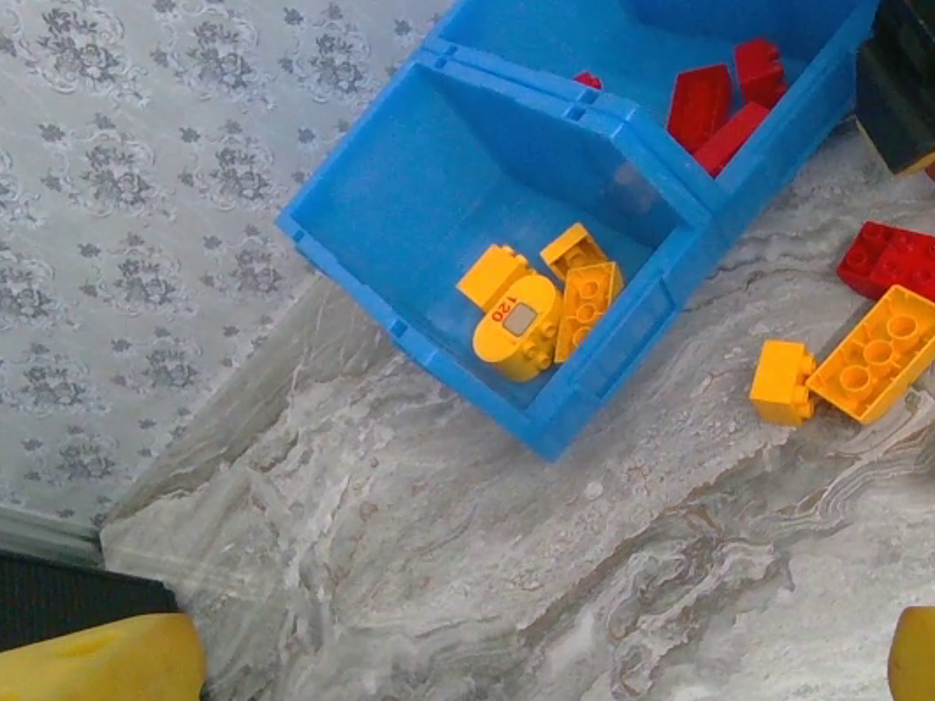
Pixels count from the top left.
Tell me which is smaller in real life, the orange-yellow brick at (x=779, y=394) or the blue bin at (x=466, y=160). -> the orange-yellow brick
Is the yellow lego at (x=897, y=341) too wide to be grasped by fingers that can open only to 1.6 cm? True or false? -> true
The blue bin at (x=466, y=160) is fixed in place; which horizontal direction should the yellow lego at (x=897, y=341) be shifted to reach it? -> left
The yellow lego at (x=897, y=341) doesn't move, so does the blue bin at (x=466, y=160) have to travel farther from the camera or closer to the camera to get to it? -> closer
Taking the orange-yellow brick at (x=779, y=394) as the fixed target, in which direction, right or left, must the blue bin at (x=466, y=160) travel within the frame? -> right
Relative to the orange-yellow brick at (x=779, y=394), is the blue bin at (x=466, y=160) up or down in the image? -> up
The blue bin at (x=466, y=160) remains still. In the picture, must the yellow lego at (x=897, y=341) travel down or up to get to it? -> up
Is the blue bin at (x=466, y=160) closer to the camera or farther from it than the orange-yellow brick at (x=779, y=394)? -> farther
